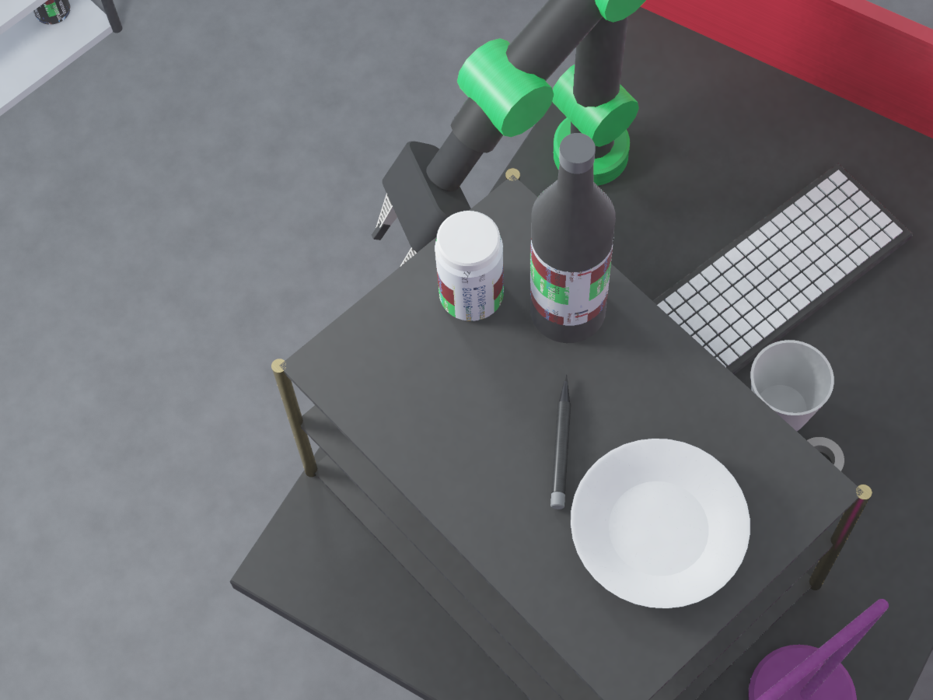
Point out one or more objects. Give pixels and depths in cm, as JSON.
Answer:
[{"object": "jar", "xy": [469, 265], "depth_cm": 156.4}, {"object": "bottle", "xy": [571, 247], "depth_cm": 148.4}]

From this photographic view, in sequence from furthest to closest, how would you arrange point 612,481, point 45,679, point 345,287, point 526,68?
point 345,287 > point 45,679 > point 526,68 > point 612,481

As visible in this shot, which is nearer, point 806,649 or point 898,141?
point 806,649

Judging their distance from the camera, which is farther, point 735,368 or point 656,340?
point 735,368

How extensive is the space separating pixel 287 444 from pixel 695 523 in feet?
3.878

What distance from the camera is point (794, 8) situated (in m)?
2.020

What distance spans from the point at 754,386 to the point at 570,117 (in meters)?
0.392

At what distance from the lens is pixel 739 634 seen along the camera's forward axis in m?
1.669

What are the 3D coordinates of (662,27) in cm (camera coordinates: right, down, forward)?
(25.4, -41.9, 216.7)

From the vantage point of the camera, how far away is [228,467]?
8.613 ft

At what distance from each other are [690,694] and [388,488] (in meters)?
0.393

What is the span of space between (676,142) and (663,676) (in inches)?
31.79

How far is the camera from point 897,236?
6.592ft

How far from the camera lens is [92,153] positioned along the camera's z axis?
2.882 metres

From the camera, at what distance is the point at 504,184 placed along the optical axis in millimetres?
1737

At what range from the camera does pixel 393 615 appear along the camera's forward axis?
1.841 metres

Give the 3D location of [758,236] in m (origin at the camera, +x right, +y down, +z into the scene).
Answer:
(0.352, -0.136, 2.011)

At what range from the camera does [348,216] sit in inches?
110.78
